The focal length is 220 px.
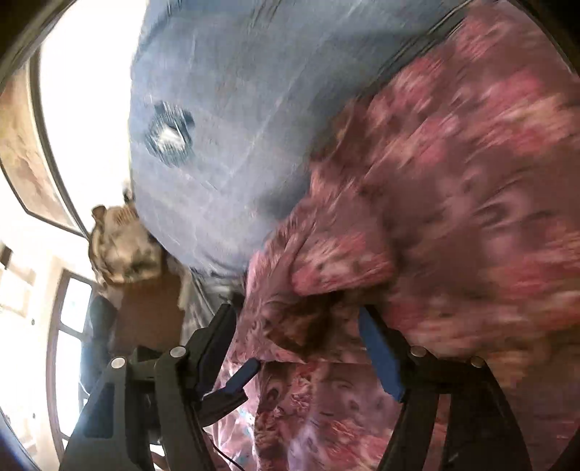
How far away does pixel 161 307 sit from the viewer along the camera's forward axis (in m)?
0.691

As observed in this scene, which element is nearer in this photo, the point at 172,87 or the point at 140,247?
the point at 172,87

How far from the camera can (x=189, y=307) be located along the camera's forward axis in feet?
2.182

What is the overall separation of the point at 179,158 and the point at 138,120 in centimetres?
13.6

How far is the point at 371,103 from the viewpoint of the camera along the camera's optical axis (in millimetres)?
166

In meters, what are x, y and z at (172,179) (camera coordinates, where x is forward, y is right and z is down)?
(0.402, -0.251, -0.142)

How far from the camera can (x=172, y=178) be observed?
0.400m

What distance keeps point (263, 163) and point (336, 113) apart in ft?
0.422

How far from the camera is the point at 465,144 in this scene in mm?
91

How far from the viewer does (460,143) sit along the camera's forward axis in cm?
9.5

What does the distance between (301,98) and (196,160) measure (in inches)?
8.61

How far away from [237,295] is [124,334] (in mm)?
515

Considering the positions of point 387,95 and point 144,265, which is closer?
point 387,95

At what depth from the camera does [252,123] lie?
25.6cm

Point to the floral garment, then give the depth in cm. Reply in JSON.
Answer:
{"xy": [417, 225], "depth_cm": 11.8}

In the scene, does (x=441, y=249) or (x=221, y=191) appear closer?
(x=441, y=249)

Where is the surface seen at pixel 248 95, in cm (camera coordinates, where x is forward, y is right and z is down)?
(22.5, -5.4, -18.7)

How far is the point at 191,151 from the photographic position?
327 millimetres
